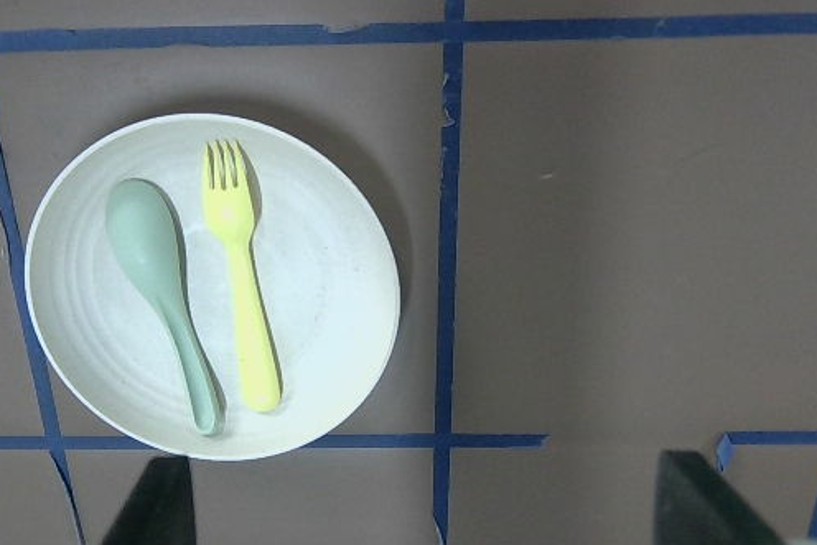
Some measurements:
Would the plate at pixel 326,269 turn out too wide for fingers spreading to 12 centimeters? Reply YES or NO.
YES.
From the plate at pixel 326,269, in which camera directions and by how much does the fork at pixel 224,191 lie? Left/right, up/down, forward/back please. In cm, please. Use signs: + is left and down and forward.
5.1, -3.9, -2.9
